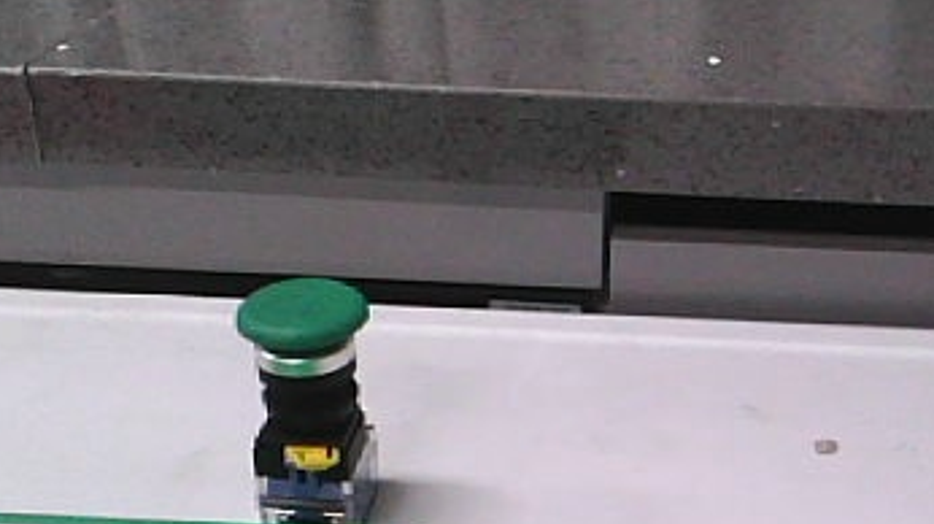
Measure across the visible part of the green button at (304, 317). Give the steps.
Real span ≈ 3.7 cm
Endpoints: (236, 317), (365, 317)
Span in pixels = 365 - 236 = 129 px
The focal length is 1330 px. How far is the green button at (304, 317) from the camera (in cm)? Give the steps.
Distance from the camera = focal length · real span / span in pixels = 1330 · 3.7 / 129 = 38.1 cm
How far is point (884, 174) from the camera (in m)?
0.51
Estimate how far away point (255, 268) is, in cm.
56.9
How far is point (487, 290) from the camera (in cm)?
56.9
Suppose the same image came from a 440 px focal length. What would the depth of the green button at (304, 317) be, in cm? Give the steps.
Distance from the camera = focal length · real span / span in pixels = 440 · 3.7 / 129 = 12.6 cm
